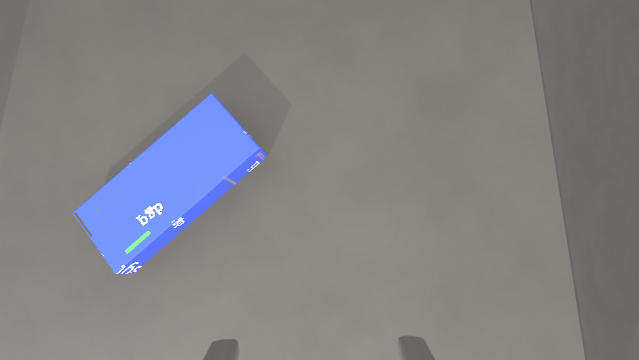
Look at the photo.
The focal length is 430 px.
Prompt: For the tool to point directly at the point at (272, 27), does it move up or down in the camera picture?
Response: up

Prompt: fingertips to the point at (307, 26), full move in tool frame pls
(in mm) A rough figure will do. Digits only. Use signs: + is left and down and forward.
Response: [4, -43, 213]

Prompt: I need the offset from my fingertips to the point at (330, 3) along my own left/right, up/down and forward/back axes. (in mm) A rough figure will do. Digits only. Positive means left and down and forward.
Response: [-11, -56, 220]

